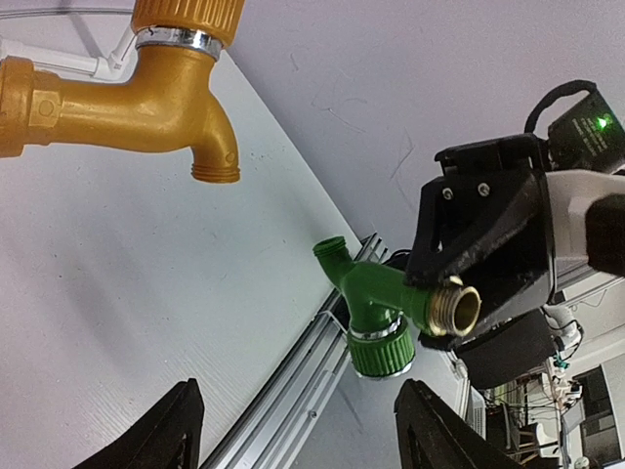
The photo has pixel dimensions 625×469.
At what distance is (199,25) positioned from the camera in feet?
0.283

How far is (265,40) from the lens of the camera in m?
0.723

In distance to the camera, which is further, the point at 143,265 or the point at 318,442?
the point at 318,442

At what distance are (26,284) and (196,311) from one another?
213 millimetres

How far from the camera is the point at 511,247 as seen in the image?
5.98 inches

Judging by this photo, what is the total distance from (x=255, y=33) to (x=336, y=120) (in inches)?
12.16

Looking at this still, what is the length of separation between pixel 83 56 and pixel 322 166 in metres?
0.569

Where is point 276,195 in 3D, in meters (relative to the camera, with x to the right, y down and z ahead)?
(-0.052, -0.062, 0.628)

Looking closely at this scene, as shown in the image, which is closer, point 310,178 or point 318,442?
point 318,442

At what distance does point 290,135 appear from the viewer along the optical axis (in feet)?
2.601

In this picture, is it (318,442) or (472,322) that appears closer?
(472,322)

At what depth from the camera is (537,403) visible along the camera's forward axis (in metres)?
3.063

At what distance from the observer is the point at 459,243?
0.126 m

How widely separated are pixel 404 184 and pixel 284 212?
285mm

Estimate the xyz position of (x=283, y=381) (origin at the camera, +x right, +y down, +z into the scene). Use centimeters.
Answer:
(-2.9, 21.8, 44.1)

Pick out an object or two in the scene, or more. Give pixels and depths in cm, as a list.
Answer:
- green faucet [377,298]: 15.1 cm

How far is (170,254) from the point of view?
1.336 ft

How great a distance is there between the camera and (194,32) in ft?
0.287
